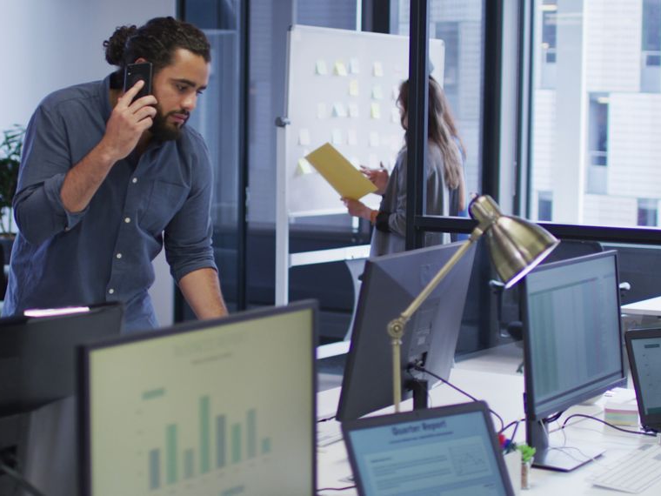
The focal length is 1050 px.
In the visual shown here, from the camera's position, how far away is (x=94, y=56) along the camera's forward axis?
6.87 metres

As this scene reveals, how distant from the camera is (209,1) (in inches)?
260

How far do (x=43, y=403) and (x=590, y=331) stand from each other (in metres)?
1.25

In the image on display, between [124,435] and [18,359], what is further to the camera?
[18,359]

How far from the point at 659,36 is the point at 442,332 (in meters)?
4.64

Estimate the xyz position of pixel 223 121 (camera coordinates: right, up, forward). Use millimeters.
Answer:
(-669, 795, 6611)

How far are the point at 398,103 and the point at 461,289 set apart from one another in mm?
2855

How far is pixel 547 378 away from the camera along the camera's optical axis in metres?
2.11

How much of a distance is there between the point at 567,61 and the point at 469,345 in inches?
73.2

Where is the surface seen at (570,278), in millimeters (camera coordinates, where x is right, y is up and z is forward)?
(496, -64, 2192)

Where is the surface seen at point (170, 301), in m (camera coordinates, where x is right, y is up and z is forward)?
(-1.04, -0.35, 6.82)

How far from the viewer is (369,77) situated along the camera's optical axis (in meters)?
5.35

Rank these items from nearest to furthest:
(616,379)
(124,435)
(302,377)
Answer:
1. (124,435)
2. (302,377)
3. (616,379)

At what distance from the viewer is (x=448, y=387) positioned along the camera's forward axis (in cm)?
272

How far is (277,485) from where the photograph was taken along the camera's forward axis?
1.39m

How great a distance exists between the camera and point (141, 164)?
8.25 ft

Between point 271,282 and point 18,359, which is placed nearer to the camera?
point 18,359

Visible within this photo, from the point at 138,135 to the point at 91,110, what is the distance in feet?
0.77

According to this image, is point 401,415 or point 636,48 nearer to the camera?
point 401,415

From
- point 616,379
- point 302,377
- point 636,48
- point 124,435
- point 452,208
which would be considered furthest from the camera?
point 636,48

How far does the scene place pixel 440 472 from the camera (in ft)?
5.33

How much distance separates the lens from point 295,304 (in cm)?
139

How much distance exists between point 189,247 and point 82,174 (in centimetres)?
44
